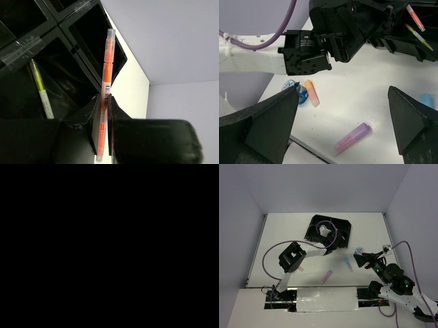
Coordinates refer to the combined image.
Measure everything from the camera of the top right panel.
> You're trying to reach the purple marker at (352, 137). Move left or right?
right
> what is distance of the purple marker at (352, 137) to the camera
about 426 millimeters
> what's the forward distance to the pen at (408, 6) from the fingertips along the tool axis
about 276 millimeters
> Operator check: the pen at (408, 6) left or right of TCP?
right
